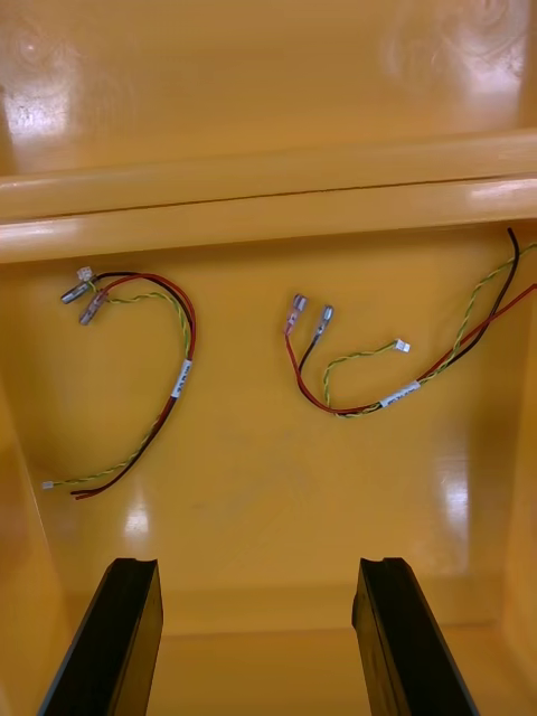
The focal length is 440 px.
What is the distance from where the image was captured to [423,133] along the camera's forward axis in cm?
21.2

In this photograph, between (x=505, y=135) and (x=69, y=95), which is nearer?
(x=505, y=135)

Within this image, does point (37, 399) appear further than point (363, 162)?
Yes

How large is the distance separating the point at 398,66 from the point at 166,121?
0.368 ft

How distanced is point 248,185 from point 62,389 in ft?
0.547

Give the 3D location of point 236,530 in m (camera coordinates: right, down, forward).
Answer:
(-0.014, 0.112, 0.284)

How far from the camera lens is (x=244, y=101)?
0.208 metres

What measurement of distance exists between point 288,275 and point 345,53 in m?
0.105

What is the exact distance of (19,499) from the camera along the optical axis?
10.51 inches

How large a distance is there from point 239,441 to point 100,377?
89mm

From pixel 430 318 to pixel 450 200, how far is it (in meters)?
0.090

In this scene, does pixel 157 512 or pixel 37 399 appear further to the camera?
pixel 157 512

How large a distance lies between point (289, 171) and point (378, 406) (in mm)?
142

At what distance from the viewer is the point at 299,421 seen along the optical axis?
0.851ft

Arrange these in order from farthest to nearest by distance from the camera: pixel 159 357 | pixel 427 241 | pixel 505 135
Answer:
pixel 159 357 > pixel 427 241 > pixel 505 135

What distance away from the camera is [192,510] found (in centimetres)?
28.0

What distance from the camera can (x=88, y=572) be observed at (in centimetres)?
29.6

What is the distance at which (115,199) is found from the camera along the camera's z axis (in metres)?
0.163

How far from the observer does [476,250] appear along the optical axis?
22.9cm

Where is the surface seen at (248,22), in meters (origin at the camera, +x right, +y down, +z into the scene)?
(-0.005, -0.152, 0.198)

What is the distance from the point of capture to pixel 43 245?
16.8 cm

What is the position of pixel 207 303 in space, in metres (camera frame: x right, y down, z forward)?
(-0.028, -0.029, 0.238)

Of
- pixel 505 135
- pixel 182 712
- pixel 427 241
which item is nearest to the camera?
pixel 505 135
